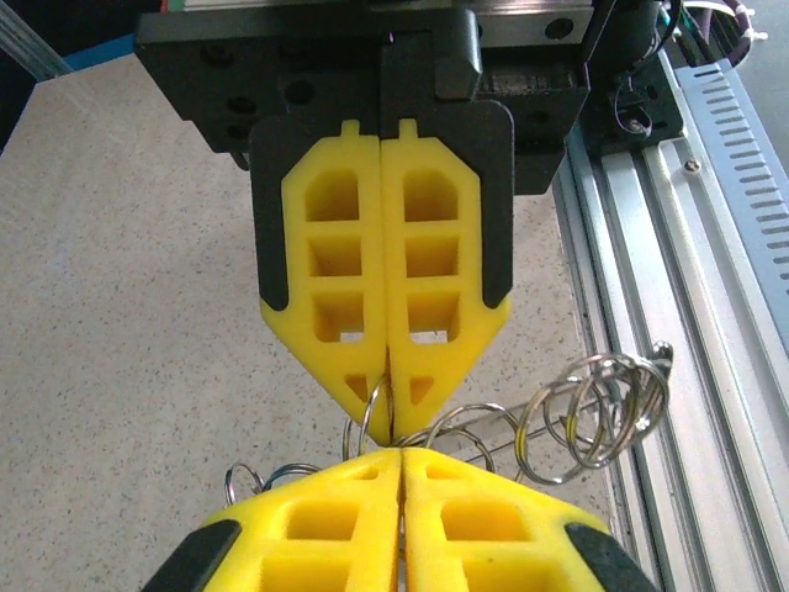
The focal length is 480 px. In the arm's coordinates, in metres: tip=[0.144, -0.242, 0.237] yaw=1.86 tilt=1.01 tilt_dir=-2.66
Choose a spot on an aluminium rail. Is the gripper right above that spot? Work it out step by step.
Aluminium rail: pixel (690, 247)
Where the gripper would land: (512, 531)
Gap right in the image ≈ 0.137 m
Gap up in the image ≈ 0.172 m
Image right, in the arm's axes = (cos(yaw), sin(yaw)) = (cos(1.86), sin(1.86)) = (-0.285, 0.958)
Image up, in the arm's axes = (-sin(yaw), cos(yaw)) = (-0.958, -0.285)
Move = gap right * image right + gap up * image up = 0.137 * (-0.285, 0.958) + 0.172 * (-0.958, -0.285) = (-0.204, 0.082) m
Goal = tip + move = (0.144, -0.242) + (-0.204, 0.082) = (-0.060, -0.160) m
Length of the move = sqrt((-0.204)^2 + 0.082^2) = 0.220 m
Lined up (within 0.02 m)? 0.220 >= 0.02, so no
